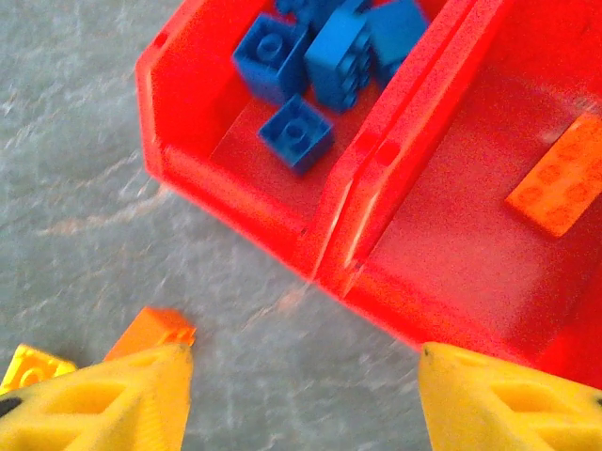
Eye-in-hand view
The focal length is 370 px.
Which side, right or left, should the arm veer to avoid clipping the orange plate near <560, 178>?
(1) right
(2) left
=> 2
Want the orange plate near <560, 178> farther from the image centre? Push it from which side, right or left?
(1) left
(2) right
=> 1
